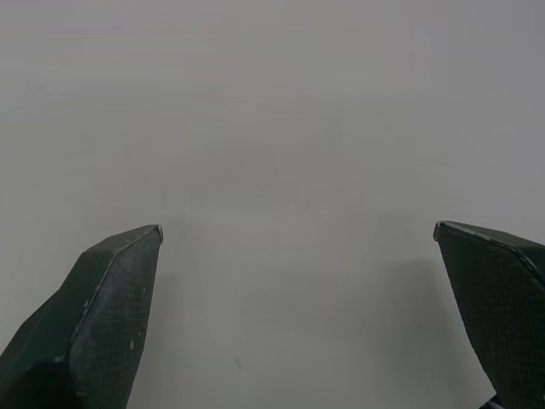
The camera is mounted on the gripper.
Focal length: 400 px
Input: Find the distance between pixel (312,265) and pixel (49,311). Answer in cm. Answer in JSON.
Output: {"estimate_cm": 7}
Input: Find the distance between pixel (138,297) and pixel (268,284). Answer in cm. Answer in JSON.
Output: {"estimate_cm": 4}
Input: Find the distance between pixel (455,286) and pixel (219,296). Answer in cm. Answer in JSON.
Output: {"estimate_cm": 6}
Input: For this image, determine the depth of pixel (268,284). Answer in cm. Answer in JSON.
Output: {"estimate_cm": 11}
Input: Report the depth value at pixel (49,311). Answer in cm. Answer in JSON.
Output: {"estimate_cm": 6}
